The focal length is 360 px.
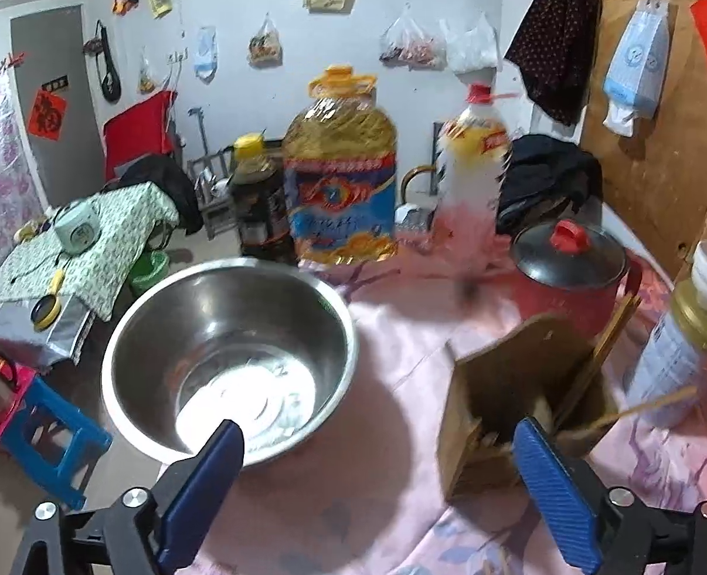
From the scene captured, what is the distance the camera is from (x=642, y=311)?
458 mm

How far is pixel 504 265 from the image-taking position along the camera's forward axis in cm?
58.1

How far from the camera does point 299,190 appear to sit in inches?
19.85

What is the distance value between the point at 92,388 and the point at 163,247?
1067 millimetres

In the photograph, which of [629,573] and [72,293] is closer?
[629,573]

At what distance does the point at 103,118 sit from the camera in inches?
85.46

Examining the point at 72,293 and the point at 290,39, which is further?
the point at 290,39

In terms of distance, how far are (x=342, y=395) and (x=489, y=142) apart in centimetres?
36.4

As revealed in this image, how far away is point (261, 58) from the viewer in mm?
2015

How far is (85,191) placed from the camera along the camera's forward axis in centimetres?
209.7

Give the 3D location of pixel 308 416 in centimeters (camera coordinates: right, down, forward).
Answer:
(-5.3, 14.8, 39.6)

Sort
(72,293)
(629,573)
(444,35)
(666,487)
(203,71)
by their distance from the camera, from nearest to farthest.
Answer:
(629,573)
(666,487)
(72,293)
(444,35)
(203,71)

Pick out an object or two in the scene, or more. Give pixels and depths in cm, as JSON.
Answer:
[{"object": "steel bowl", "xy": [229, 359], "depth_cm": 45.8}]

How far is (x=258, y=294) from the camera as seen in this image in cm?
45.4

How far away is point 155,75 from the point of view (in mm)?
2072

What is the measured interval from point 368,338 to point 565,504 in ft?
1.404

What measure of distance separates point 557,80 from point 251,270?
43.72 inches

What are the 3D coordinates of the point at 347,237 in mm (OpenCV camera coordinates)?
(-9, -73, 532)
